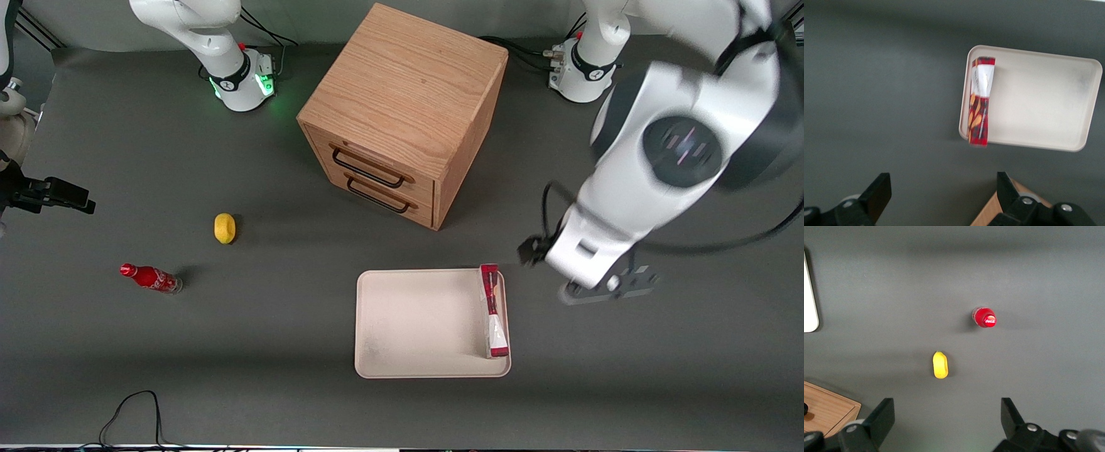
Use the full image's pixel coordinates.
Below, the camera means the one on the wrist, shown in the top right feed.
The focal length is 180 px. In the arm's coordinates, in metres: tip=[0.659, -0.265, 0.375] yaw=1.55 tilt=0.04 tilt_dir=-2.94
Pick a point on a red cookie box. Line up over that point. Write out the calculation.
Red cookie box: at (980, 108)
Going straight down, the gripper lands at: (952, 117)
Offset right in the picture: about 0.070 m
Offset up in the picture: about 0.033 m
Picture right, in the arm's axes = (cos(yaw), sin(yaw)) = (cos(1.55), sin(1.55)) = (0.021, 1.000)
Picture up, in the arm's axes = (-sin(yaw), cos(yaw)) = (-1.000, 0.021)
Move = offset right * picture right + offset up * picture up = 0.070 * (0.021, 1.000) + 0.033 * (-1.000, 0.021) = (-0.032, 0.071) m
Goal = tip + move = (0.659, -0.265) + (-0.032, 0.071) = (0.627, -0.194) m
Distance to move = sqrt((-0.032)^2 + 0.071^2) = 0.078 m
Lined up before the move (within 0.02 m)? 0.078 >= 0.02, so no
